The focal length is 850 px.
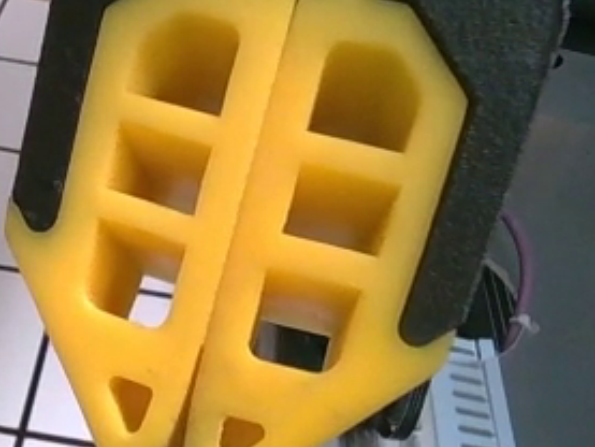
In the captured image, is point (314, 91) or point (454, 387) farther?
point (454, 387)

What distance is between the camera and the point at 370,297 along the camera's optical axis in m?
0.09

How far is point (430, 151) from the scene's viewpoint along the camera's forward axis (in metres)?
0.09

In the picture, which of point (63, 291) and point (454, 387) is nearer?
point (63, 291)

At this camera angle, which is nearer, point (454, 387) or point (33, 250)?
point (33, 250)

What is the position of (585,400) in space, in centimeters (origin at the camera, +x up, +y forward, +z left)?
(-9.4, 48.1, -15.0)

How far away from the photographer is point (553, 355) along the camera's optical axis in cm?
50.1

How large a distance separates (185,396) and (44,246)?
2.3 centimetres

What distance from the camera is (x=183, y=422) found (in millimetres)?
95

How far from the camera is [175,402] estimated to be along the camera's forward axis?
9.3 cm

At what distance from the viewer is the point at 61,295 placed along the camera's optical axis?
93mm

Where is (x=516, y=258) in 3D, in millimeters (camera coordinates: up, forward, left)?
(-22, 546, -130)

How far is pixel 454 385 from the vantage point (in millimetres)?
467

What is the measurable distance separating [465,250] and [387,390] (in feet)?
0.06

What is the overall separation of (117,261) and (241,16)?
0.03 m

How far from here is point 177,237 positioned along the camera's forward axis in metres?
0.09

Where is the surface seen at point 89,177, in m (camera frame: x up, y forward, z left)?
(0.005, 0.092, 0.023)

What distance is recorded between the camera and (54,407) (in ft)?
1.28

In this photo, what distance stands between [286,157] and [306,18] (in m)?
0.01

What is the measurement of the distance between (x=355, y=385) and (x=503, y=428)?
382 mm

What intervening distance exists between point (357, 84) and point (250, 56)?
1.3 centimetres
